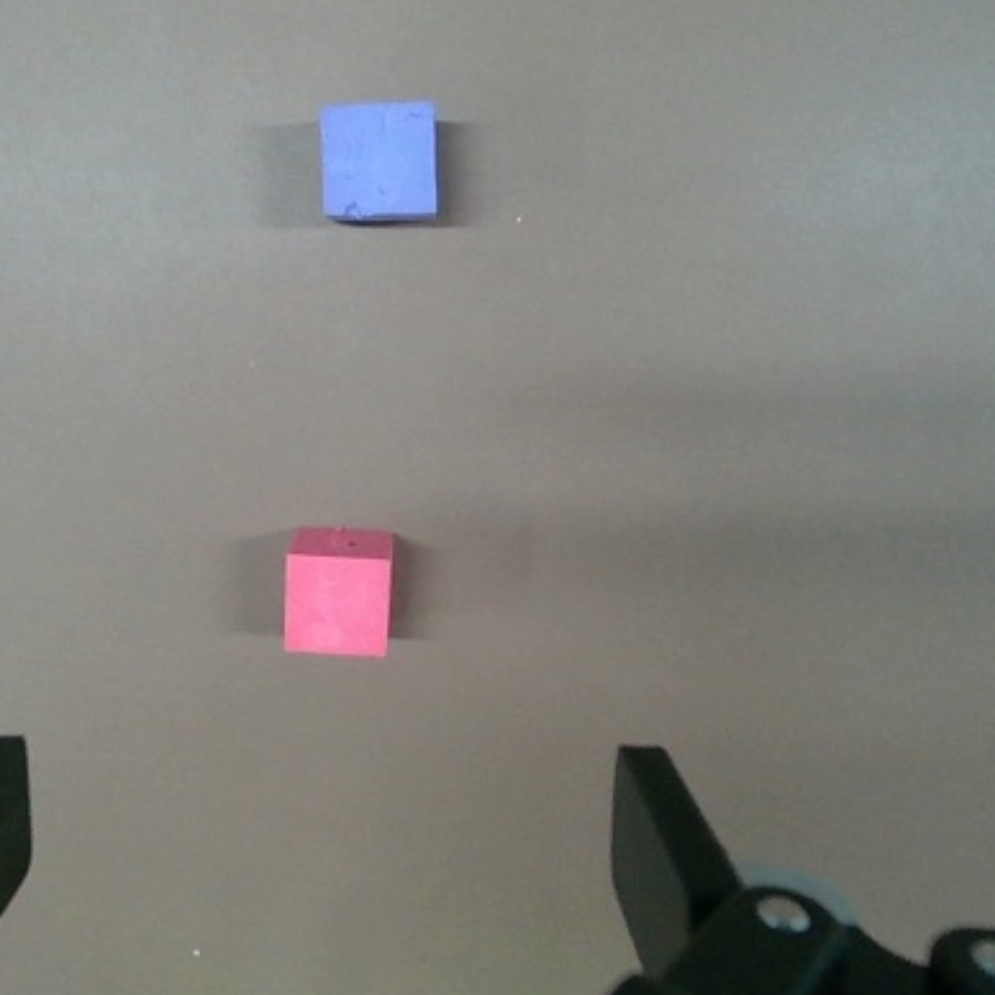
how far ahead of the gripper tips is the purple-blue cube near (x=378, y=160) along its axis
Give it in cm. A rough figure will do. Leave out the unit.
38
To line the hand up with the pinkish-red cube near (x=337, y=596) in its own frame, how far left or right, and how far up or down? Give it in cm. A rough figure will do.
left: 2 / down: 7
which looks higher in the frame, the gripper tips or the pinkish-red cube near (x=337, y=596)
the pinkish-red cube near (x=337, y=596)
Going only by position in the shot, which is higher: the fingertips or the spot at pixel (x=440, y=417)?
the spot at pixel (x=440, y=417)
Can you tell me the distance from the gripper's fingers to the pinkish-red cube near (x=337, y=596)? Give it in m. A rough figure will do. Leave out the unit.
0.41
